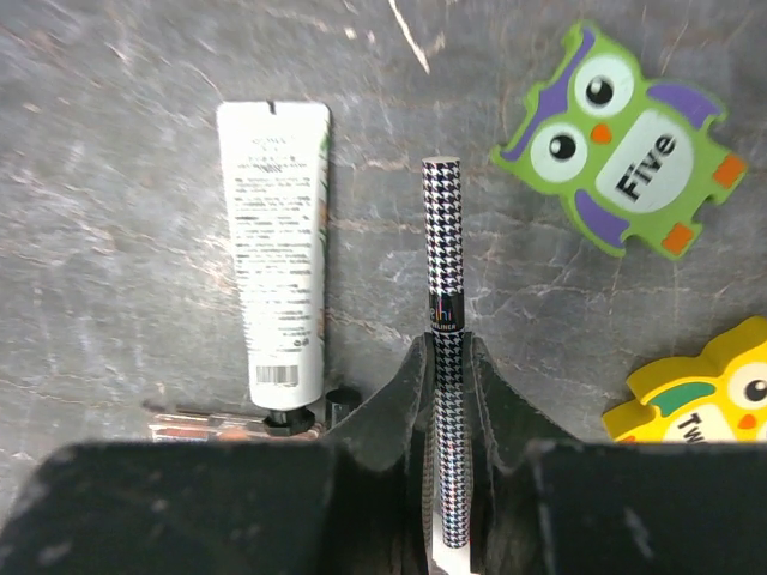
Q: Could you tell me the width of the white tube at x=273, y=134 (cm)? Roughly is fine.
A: Somewhere near 3 cm.
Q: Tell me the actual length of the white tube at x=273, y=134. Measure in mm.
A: Best guess, 104 mm.
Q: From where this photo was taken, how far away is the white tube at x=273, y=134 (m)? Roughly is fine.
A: It's 0.17 m away.
